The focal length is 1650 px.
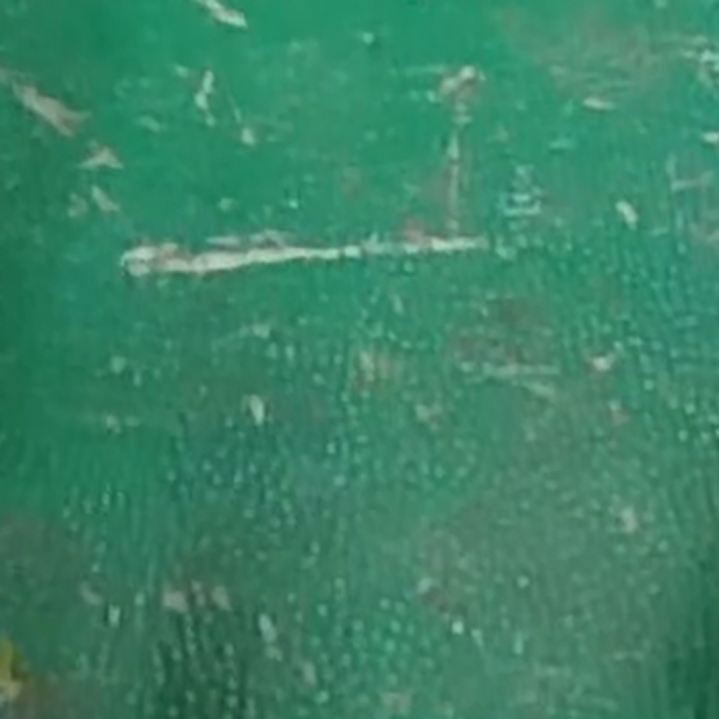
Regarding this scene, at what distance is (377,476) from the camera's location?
155 mm

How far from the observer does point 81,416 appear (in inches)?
6.10

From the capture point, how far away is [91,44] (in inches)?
7.32

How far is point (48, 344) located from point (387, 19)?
62 mm

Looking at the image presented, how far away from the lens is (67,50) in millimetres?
185

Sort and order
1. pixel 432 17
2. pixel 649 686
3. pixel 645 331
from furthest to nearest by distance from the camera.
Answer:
pixel 432 17 → pixel 645 331 → pixel 649 686

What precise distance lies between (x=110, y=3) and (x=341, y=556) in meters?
0.077

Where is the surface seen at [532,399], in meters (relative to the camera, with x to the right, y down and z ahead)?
(0.017, 0.004, 0.162)

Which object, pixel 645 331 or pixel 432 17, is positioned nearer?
pixel 645 331

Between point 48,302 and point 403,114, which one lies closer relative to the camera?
point 48,302

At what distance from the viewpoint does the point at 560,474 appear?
0.518 ft

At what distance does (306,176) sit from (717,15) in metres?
0.060

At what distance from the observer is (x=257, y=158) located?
0.177 m

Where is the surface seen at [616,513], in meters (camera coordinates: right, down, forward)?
(0.024, 0.014, 0.156)

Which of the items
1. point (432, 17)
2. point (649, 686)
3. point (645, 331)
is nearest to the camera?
point (649, 686)

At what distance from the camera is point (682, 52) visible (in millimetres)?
196

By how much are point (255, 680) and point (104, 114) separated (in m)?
0.068

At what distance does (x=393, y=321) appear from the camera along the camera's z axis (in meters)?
0.166

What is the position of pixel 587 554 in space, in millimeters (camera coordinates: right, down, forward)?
(21, 17, 153)

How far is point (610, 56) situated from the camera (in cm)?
19.4
